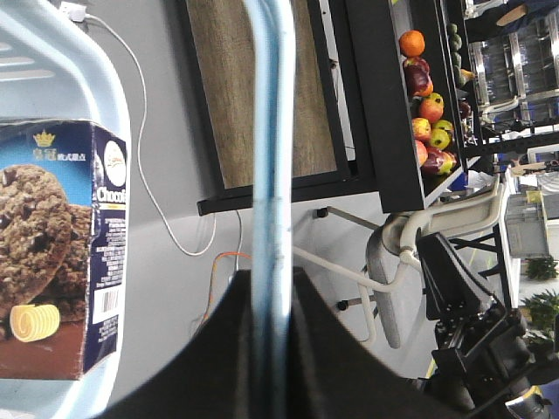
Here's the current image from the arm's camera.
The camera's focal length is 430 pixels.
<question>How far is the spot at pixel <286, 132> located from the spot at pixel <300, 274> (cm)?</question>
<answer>Looks like 3.6 cm.</answer>
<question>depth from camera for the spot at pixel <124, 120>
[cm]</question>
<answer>Maybe 24.2 cm.</answer>
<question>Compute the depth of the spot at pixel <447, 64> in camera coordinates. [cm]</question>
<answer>159.0 cm.</answer>
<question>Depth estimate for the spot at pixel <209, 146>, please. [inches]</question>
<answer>Depth: 58.0 in.</answer>
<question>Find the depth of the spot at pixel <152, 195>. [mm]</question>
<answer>It's roughly 1313 mm from the lens.</answer>
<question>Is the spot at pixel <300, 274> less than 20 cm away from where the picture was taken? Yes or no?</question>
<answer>Yes</answer>
